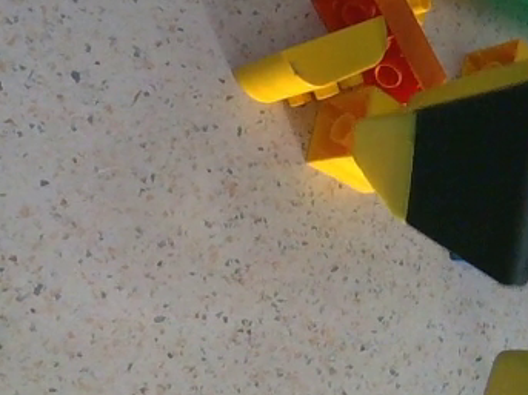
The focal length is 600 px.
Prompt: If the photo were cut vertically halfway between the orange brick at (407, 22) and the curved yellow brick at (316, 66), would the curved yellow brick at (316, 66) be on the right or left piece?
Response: left

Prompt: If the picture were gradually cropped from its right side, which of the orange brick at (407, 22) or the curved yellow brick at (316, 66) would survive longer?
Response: the curved yellow brick

